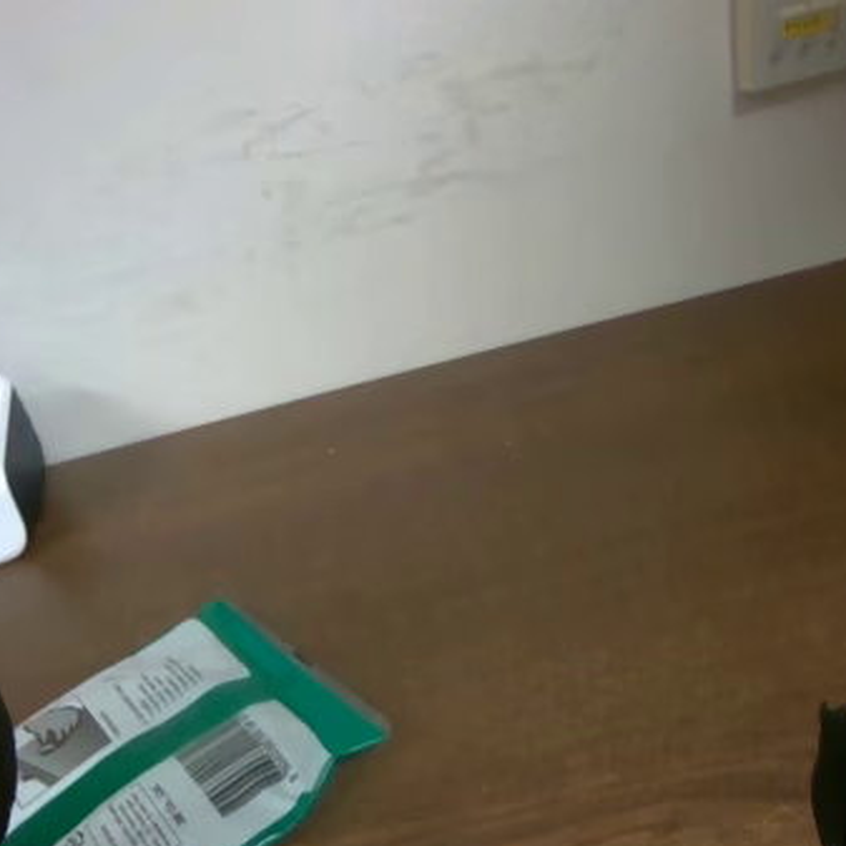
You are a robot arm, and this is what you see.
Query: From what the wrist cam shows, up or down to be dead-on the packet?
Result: Down.
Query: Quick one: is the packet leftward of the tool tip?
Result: Yes.
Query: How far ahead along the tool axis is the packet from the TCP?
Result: Approximately 161 millimeters.
